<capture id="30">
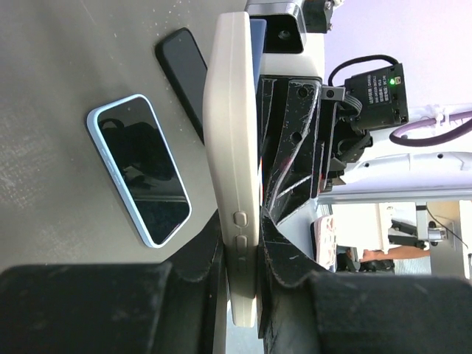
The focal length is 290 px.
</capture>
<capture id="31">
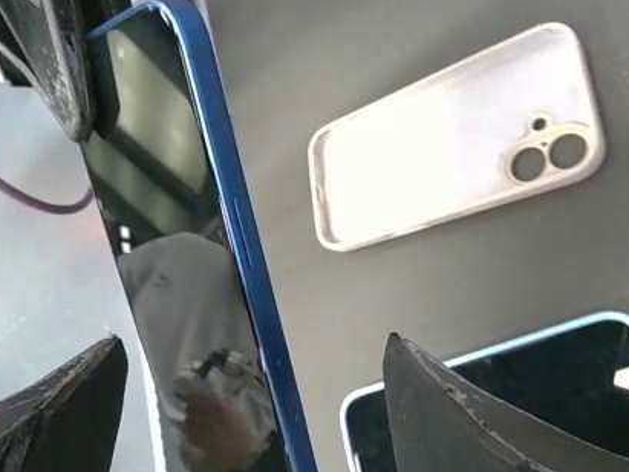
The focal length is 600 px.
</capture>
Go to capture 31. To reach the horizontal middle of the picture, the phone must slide right.
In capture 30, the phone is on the left.
